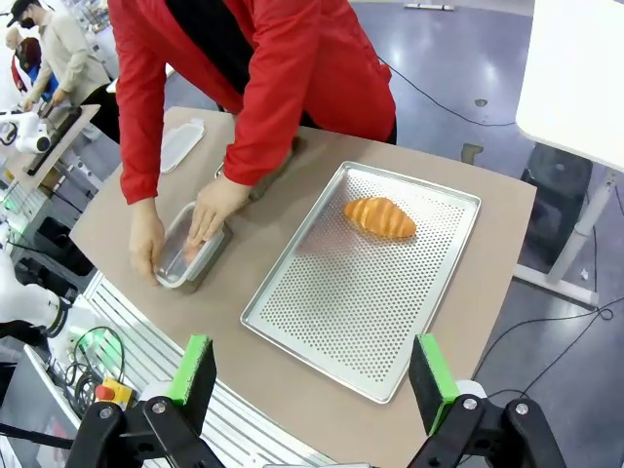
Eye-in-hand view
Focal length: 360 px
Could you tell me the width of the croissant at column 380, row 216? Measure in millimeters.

74

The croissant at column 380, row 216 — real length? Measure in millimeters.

120

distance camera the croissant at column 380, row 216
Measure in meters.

0.618

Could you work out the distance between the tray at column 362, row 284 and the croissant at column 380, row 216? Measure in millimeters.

123

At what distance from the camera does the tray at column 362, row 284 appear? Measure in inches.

24.1

